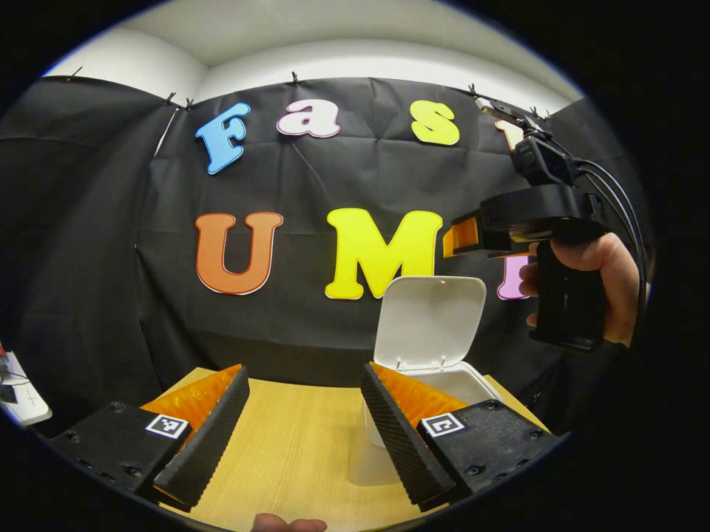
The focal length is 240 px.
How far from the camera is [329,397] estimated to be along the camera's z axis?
0.574 meters

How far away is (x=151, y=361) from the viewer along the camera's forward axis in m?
0.505

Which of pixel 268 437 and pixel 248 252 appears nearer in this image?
pixel 268 437

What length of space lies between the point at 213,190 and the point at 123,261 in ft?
1.270

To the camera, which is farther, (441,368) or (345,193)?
(345,193)

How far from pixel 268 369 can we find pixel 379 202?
0.648 meters

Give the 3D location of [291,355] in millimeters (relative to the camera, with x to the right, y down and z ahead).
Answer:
(-173, 293, 611)

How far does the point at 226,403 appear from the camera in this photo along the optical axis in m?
0.083

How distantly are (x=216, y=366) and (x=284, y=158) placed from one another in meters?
0.787

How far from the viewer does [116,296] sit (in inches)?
15.89

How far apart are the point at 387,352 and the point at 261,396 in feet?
1.384

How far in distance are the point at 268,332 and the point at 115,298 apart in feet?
1.618

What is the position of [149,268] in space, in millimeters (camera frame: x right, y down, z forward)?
(-618, 7, 509)

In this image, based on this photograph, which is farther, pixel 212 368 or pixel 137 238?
pixel 212 368

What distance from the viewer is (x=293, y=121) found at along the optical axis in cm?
62.6

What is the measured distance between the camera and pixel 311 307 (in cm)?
62.6

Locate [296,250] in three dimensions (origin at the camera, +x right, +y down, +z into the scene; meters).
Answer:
(-0.160, -0.050, 0.623)

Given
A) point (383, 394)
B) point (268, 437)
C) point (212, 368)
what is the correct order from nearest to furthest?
point (383, 394)
point (268, 437)
point (212, 368)

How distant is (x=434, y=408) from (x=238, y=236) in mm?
659

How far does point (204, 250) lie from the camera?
1.906 feet

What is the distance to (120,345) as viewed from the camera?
0.390 meters

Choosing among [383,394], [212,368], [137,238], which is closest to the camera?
[383,394]

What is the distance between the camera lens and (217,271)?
589mm
